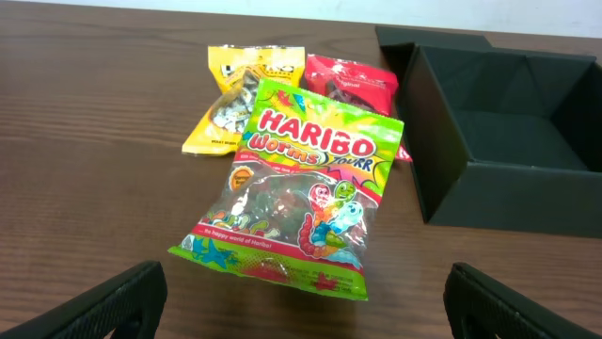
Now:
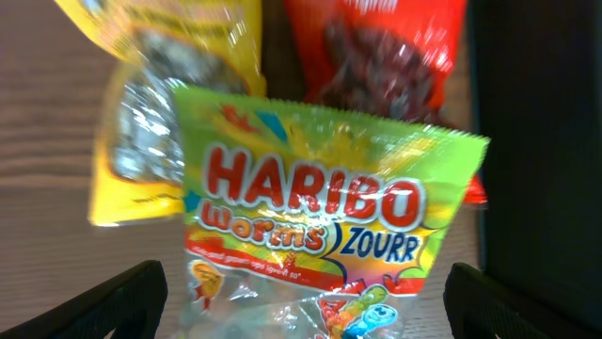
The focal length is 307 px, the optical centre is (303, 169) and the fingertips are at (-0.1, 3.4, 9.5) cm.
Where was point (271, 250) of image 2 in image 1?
[287, 158]
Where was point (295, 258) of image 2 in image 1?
[299, 165]
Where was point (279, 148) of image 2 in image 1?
[300, 115]
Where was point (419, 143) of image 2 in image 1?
[371, 121]
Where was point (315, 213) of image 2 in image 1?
[314, 146]
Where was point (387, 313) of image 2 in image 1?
[355, 207]
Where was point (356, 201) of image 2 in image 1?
[337, 143]
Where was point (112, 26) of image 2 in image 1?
[231, 78]
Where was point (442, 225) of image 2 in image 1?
[387, 159]
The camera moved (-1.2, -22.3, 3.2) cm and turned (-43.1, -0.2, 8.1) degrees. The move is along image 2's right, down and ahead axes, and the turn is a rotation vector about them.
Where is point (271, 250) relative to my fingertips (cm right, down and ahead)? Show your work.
Match in image 1: (287, 158)
Lens distortion: small
Corrected for the turn = (287, 158) rotated by (43.1, 0.2, -8.1) degrees = (258, -134)
Shift in y = -134 − 250 = -384 px
Pixels from centre = -134 − 169 = -303 px
Depth = (focal length × move down − pixels from centre × move ahead) / shift = (307 × (-22.3) − (-303) × 3.2) / (-384) = (-6846.1 − (-969.6)) / (-384) = -5876.5 / (-384) = 15.3 cm
Right of the camera = (x − centre x) × depth / focal length = (271 − 303) × 15.3 / 307 = -1.6 cm
Down from the camera = (y − centre y) × depth / focal length = (250 − 169) × 15.3 / 307 = 4.0 cm
Offset = (right, down, depth) − fingertips = (-1.6, 4.0, 15.3) − (-0.1, 3.4, 9.5) = (-1.5, 0.6, 5.8) cm
If I closed now, would that point be between the fingertips? no
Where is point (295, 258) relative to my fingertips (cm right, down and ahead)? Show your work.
Match in image 1: (299, 165)
Lens distortion: small
Corrected for the turn = (299, 165) rotated by (43.1, 0.2, -8.1) degrees = (277, -124)
Shift in y = -124 − 258 = -382 px
Pixels from centre = -124 − 169 = -293 px
Depth = (focal length × move down − pixels from centre × move ahead) / shift = (307 × (-22.3) − (-293) × 3.2) / (-382) = (-6846.1 − (-937.6)) / (-382) = -5908.5 / (-382) = 15.5 cm
Right of the camera = (x − centre x) × depth / focal length = (295 − 303) × 15.5 / 307 = -0.4 cm
Down from the camera = (y − centre y) × depth / focal length = (258 − 169) × 15.5 / 307 = 4.5 cm
Offset = (right, down, depth) − fingertips = (-0.4, 4.5, 15.5) − (-0.1, 3.4, 9.5) = (-0.3, 1.1, 6.0) cm
If I closed now, would that point be between the fingertips? no
